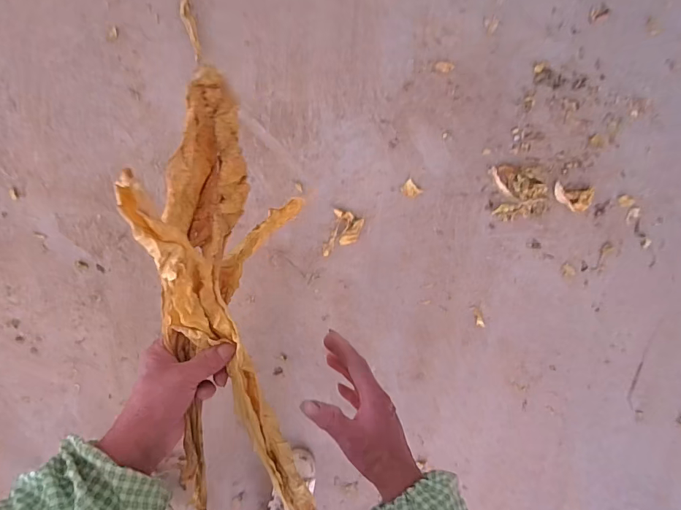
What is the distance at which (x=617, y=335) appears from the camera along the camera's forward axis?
115.6cm

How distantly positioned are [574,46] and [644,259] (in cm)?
60.0

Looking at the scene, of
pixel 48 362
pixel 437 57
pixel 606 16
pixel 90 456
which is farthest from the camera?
pixel 606 16

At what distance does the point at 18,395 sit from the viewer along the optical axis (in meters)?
0.917

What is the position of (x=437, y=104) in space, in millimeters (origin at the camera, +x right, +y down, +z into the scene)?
(240, -373, 1102)

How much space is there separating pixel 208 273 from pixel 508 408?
987 mm

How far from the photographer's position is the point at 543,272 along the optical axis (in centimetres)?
112.2

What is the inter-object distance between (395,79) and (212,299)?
35.02 inches

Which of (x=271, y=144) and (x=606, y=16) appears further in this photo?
(x=606, y=16)

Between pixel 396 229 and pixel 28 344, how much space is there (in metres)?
0.899

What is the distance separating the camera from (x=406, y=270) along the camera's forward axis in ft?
3.455

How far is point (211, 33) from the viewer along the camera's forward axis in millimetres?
1026

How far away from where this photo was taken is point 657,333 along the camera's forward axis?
1174 mm

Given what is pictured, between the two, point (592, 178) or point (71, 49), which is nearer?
point (71, 49)

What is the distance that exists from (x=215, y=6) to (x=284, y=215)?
0.744m

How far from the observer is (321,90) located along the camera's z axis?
1049 millimetres

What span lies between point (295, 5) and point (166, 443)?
1.049m

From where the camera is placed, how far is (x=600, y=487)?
3.617ft

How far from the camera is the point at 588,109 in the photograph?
118.5 centimetres

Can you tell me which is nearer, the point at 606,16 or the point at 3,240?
the point at 3,240

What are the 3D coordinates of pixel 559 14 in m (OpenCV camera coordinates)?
(0.568, -0.624, 1.177)

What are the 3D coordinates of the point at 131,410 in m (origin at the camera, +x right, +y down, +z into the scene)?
(-0.169, 0.126, 0.325)

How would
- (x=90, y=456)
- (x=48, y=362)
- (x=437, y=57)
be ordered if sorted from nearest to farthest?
(x=90, y=456)
(x=48, y=362)
(x=437, y=57)
